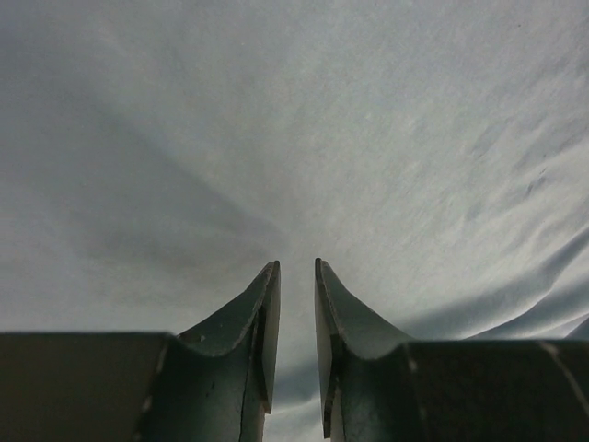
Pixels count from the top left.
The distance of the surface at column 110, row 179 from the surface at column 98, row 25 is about 5.0 centimeters.
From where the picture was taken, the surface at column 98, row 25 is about 10.8 centimeters away.
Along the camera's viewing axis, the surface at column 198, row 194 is 14.4 centimeters out.
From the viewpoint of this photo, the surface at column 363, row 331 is 7.9 centimeters away.
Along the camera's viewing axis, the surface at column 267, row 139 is 14.1 centimeters out.
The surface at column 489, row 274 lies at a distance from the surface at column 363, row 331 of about 18.0 centimeters.
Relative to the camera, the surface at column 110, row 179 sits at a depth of 13.1 centimeters.
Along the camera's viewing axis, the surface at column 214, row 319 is 8.8 centimeters out.
